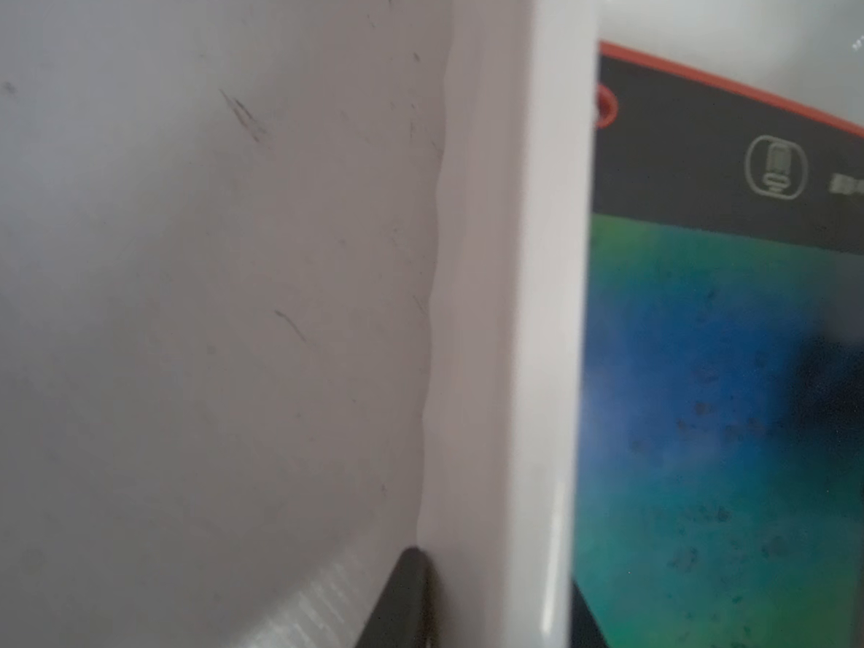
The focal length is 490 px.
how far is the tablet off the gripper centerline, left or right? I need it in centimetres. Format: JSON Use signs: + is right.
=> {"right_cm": 6.9}
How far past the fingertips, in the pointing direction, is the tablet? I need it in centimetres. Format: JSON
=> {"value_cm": 4.2}
